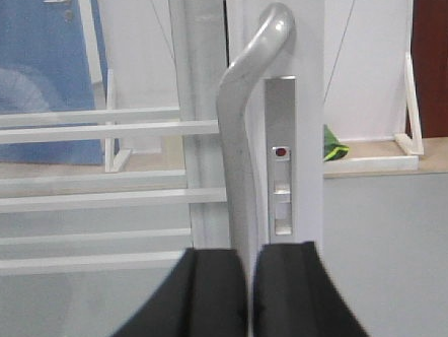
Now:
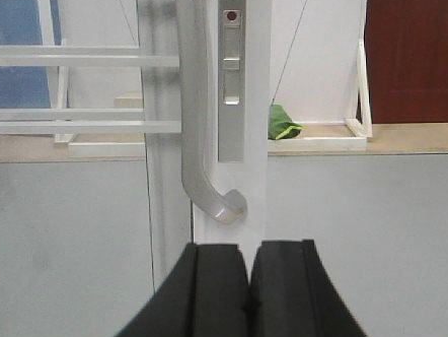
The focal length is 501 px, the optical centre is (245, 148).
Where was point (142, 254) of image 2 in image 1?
out of view
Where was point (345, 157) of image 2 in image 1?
[395, 177]
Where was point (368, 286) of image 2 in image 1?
[427, 327]
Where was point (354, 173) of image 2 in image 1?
[405, 195]
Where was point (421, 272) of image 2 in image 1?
out of view
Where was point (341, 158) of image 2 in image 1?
[391, 178]
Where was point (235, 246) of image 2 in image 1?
on the gripper
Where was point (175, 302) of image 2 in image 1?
on the gripper
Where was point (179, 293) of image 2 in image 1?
on the gripper
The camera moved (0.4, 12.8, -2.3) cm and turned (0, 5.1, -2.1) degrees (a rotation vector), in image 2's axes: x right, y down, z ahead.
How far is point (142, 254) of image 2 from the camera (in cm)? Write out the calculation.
Same point in image 1: out of view, so can't triangulate
Estimated depth ~ 56.6 cm
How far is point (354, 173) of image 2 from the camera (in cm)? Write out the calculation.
Same point in image 1: (405, 195)
Lens distortion: small
Without the rotation = (405, 195) rotated by (0, -5.1, 2.1) degrees = (355, 199)
Disparity in y = 199 - 173 = 26 px
Pixels from centre = 199 - 148 = 51 px
Depth = (focal length * move down - pixels from centre * move ahead) / disparity = (501 * 12.8 - 51 * (-2.3)) / 26 = (6412.8 - (-117.3)) / 26 = 6530.1 / 26 = 251.2 cm
